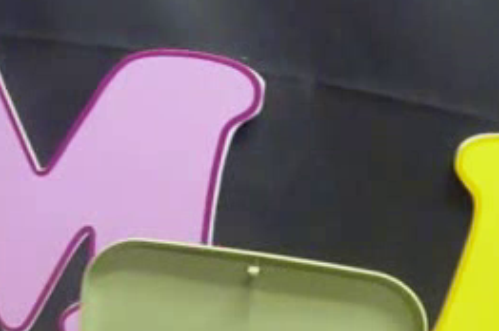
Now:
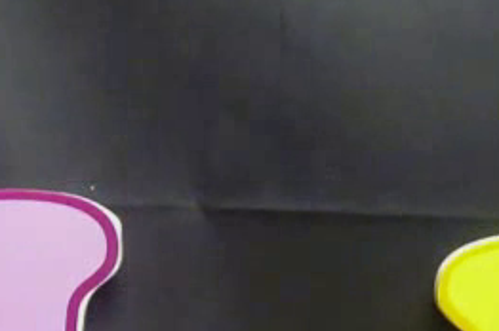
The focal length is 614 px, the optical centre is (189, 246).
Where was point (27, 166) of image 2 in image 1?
[199, 37]
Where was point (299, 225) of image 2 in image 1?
[377, 104]
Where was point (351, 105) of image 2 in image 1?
[421, 35]
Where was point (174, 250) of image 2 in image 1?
[292, 107]
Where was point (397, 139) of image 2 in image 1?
[446, 61]
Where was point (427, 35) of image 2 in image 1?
out of view
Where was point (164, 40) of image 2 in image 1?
out of view
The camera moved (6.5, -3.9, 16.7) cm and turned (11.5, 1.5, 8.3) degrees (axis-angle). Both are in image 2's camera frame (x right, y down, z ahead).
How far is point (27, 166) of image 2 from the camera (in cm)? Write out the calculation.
Same point in image 1: (199, 37)
Lens distortion: too large to triangulate
Depth by eye ≈ 30.9 cm
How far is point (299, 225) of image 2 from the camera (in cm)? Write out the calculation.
Same point in image 1: (377, 104)
Lens distortion: too large to triangulate
Depth by eye ≈ 30.0 cm
